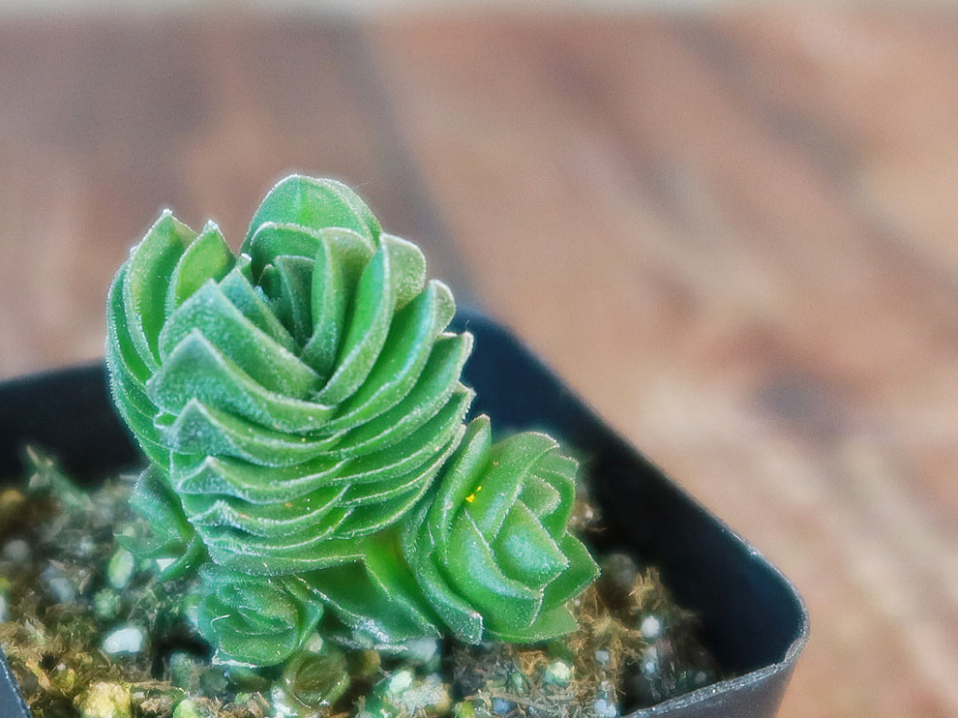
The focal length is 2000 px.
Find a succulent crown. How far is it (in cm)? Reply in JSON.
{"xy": [328, 439], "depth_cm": 14.8}
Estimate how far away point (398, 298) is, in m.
0.148
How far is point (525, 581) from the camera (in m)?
0.160
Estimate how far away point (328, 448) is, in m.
0.149
